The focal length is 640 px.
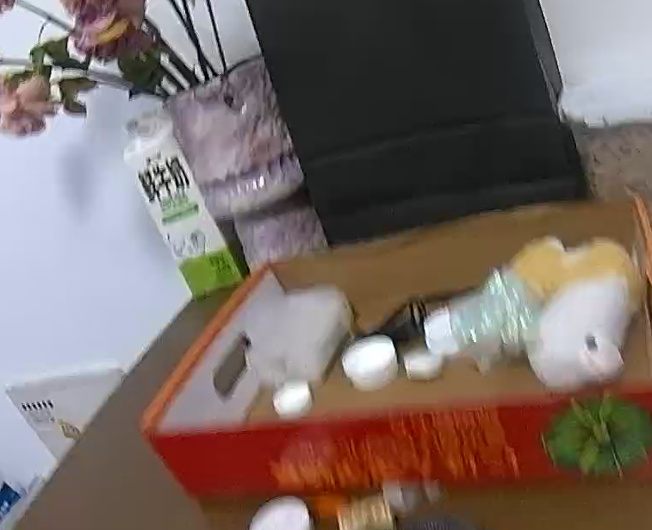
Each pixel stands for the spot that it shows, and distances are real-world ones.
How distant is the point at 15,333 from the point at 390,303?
0.944 m

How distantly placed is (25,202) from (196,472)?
0.762m

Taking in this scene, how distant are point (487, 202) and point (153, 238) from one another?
52.9 centimetres

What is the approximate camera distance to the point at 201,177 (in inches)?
26.63

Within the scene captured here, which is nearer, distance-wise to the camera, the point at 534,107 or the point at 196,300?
the point at 534,107

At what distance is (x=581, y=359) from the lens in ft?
1.184

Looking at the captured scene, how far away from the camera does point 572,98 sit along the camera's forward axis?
54.1 cm

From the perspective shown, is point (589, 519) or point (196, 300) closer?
point (589, 519)

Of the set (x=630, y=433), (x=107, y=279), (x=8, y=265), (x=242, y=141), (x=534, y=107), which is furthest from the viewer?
(x=8, y=265)

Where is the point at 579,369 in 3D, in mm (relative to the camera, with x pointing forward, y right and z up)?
(361, 152, -59)

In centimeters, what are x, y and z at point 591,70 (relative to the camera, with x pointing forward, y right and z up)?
(58.5, 25.2, 20.7)

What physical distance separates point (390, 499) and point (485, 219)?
0.247 meters

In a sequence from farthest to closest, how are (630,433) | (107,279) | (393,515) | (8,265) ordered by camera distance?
(8,265) > (107,279) > (393,515) > (630,433)

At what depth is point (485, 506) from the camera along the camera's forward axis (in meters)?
0.328

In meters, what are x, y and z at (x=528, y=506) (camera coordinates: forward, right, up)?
(0.316, 0.109, -0.129)

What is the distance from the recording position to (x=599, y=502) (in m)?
0.298

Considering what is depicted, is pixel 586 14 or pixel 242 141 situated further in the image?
pixel 242 141

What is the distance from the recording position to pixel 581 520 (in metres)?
0.293

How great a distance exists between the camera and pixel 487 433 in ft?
1.022

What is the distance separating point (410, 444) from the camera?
0.332 metres

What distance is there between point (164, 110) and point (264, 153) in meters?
0.161

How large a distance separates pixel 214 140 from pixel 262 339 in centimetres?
23.1

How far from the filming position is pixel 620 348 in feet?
1.210
